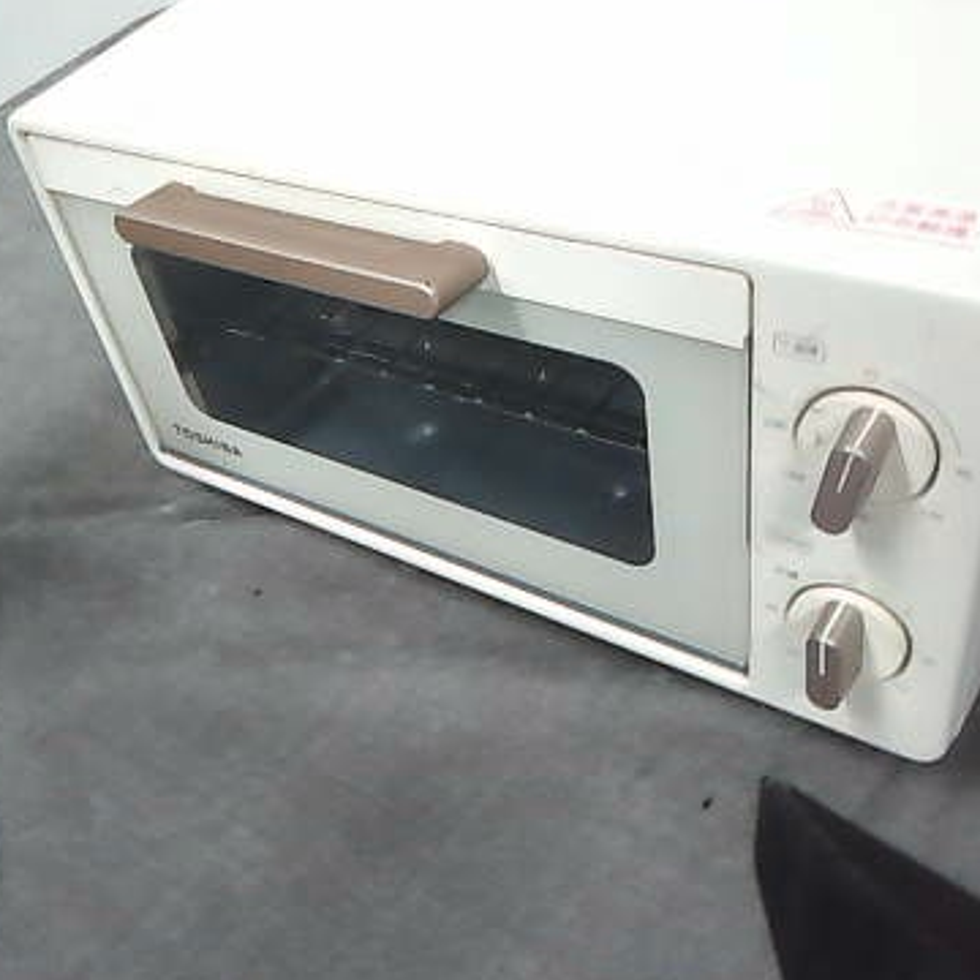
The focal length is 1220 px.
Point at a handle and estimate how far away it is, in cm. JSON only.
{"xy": [401, 276], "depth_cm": 36.4}
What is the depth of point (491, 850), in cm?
43.2
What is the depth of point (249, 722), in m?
0.494
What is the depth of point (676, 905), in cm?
40.5
